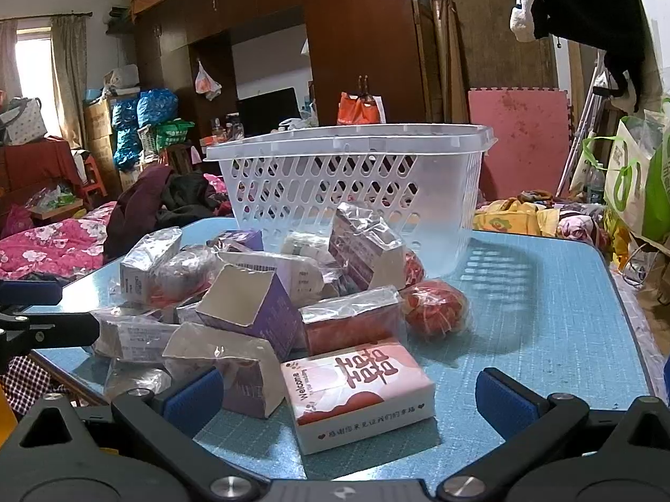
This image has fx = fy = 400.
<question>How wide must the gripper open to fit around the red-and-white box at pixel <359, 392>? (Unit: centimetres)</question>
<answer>6.9 centimetres</answer>
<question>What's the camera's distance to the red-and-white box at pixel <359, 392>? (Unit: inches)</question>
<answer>7.4 inches</answer>
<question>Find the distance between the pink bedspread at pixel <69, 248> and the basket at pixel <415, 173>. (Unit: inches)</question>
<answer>66.2 inches</answer>
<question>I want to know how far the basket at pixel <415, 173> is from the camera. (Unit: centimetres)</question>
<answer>30.7 centimetres</answer>
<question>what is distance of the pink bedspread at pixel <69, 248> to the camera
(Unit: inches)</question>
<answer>55.4 inches</answer>
